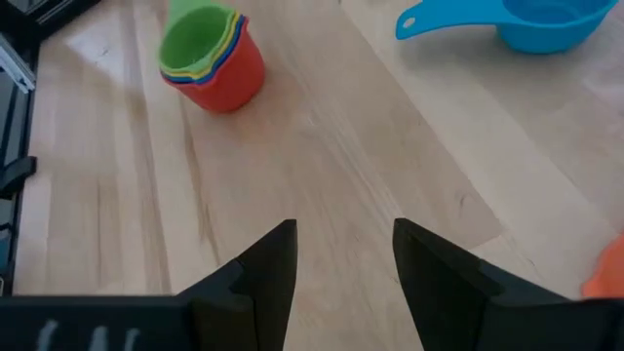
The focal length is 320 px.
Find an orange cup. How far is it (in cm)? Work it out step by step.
Pixel: (232, 87)
Edges: (193, 100), (259, 51)
Size in pixels = √((259 − 193)² + (100 − 51)²) = 82 px
True size ≈ 7.2 cm
Depth = focal length × true size / size in pixels = 320 × 7.2 / 82 = 28.1 cm
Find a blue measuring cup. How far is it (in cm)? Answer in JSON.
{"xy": [542, 25], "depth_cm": 19.1}
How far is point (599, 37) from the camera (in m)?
0.210
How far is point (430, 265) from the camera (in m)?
0.077
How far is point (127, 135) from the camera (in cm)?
34.1
